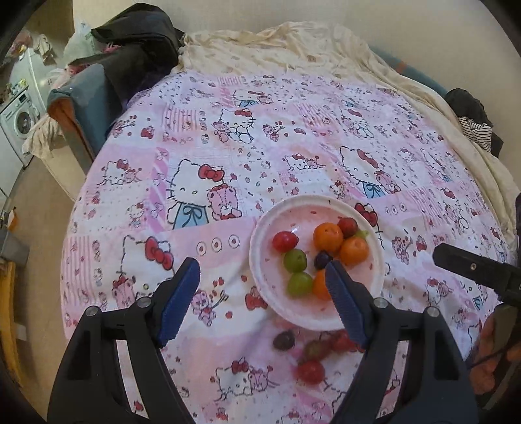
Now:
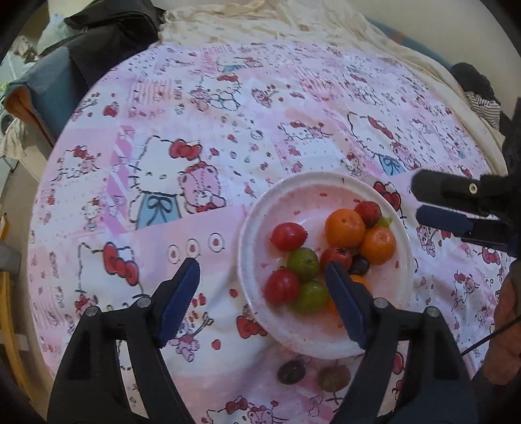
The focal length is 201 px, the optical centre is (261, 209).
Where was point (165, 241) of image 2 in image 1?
[195, 239]
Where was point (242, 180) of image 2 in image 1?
[254, 199]
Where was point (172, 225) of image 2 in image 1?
[201, 227]
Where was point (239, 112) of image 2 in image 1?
[252, 145]
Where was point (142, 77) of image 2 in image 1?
[171, 105]
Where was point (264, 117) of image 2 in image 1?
[272, 150]
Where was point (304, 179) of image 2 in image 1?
[299, 200]
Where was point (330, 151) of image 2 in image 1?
[322, 179]
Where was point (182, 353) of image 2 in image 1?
[202, 320]
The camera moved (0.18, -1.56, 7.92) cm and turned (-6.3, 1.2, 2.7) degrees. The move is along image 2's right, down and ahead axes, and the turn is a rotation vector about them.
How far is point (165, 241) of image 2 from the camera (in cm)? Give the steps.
Same point in image 1: (195, 239)
Lens distortion: too large to triangulate
Depth ≈ 17.7 cm
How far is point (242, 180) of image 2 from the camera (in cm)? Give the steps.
Same point in image 1: (254, 199)
Lens distortion: small
With the camera's turn undone = (254, 199) rotated by (6.3, -1.2, -2.7) degrees = (249, 177)
Parallax in x = 249 - 242 = 7 px, too small to triangulate
Depth ≈ 21.7 cm
